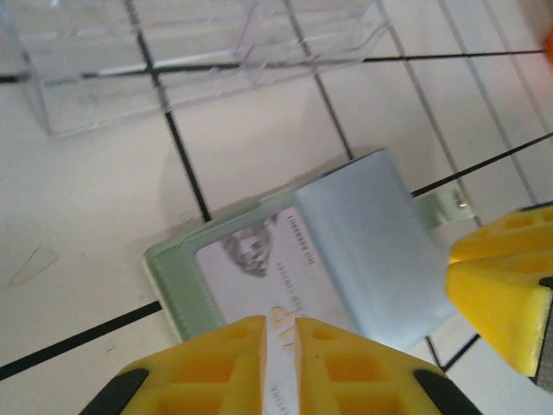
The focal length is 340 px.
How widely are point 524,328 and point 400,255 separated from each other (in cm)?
8.2

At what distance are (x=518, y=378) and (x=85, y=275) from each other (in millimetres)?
271

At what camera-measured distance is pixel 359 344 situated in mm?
73

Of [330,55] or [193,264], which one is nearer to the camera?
[193,264]

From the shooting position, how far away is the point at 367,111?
225 millimetres

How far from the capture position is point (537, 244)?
0.421ft

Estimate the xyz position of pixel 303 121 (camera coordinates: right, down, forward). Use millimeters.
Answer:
(16, -50, 195)

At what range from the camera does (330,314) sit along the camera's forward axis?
0.518 ft

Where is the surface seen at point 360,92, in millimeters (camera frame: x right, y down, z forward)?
(57, -77, 226)

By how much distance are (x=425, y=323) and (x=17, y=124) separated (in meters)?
0.21

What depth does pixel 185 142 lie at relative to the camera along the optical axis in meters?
0.16

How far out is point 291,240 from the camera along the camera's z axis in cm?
16.0

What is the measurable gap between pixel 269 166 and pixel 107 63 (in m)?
0.09

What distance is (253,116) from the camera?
7.01 inches

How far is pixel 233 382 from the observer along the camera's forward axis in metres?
0.06

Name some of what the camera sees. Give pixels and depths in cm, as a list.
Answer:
- white card [259, 268]: 14.8 cm
- pale blue sleeve [371, 251]: 17.7 cm

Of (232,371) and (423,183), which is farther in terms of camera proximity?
(423,183)

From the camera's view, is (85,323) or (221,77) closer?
(85,323)
